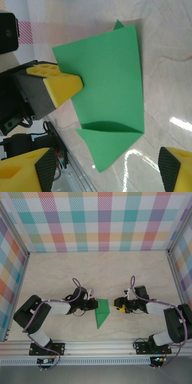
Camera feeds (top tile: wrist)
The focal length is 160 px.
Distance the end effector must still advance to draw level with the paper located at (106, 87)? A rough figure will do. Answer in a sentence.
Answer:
Along the tool axis, the paper located at (106, 87) sits beyond the tool tip by 8 centimetres.
